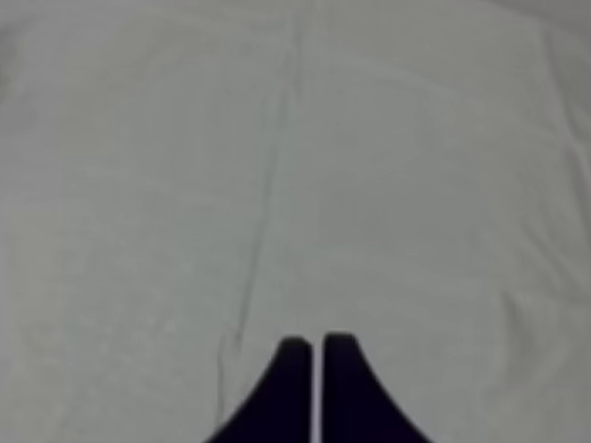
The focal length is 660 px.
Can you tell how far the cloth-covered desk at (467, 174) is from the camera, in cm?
40.9 centimetres
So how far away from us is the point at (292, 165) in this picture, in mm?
383 millimetres
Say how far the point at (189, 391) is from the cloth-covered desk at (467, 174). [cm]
23.0 centimetres
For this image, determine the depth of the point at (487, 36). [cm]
54.4 centimetres
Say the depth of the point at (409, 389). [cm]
29.8 centimetres
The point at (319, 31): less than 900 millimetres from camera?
yes
